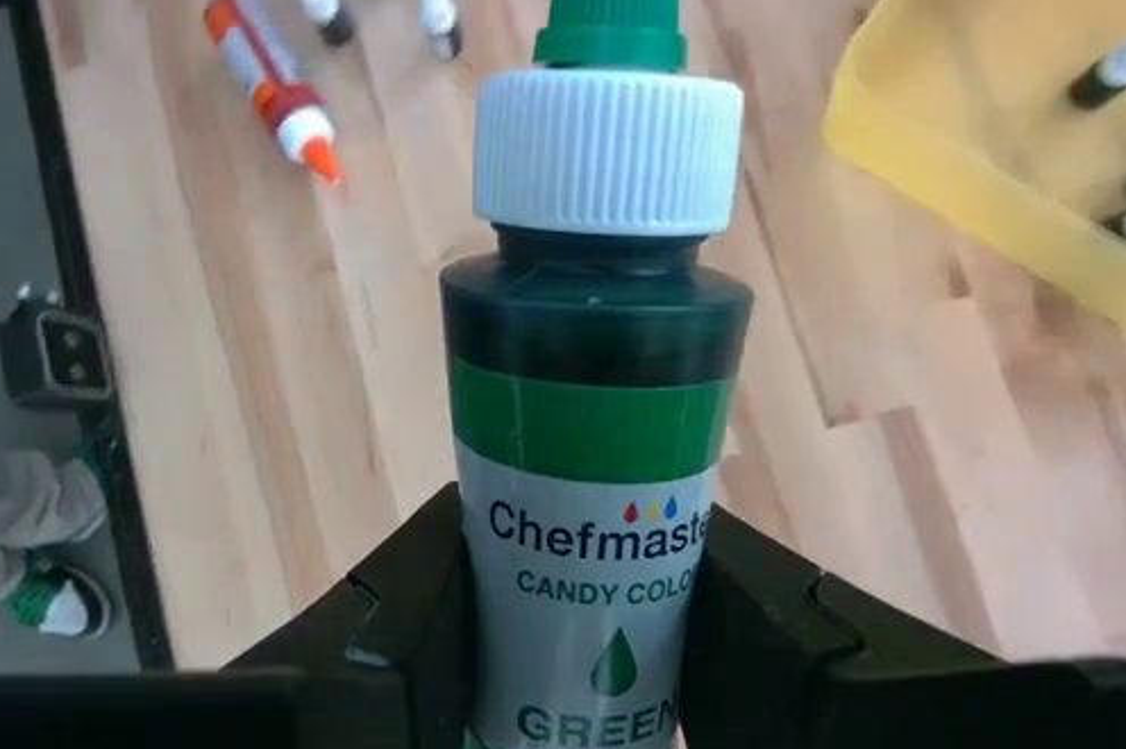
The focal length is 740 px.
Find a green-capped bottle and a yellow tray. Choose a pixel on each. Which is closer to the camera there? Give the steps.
Green-capped bottle: pixel (591, 323), depth: about 6.7 cm
Yellow tray: pixel (954, 119), depth: about 37.4 cm
Comparison: 6.7 < 37.4
Closer to the camera: green-capped bottle
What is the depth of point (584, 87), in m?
0.064
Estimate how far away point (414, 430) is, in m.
0.393
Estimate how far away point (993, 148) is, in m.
0.370
